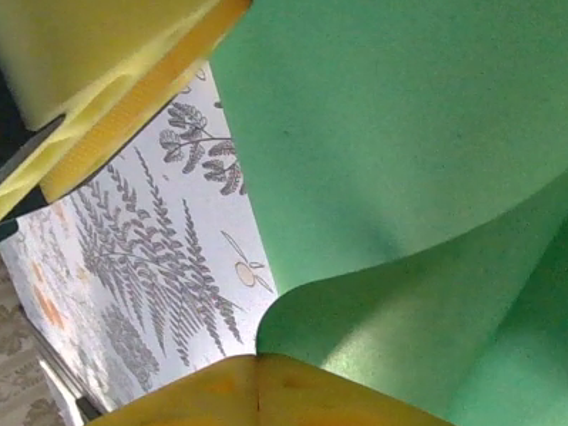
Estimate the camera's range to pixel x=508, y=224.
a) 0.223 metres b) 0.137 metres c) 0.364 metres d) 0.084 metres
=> d
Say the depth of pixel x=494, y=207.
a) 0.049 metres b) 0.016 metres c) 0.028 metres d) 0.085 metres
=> d
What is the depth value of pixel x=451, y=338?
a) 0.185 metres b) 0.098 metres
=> b
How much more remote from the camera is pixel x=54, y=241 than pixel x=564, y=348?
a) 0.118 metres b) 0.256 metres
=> b
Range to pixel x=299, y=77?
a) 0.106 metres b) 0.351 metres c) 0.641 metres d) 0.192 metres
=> a
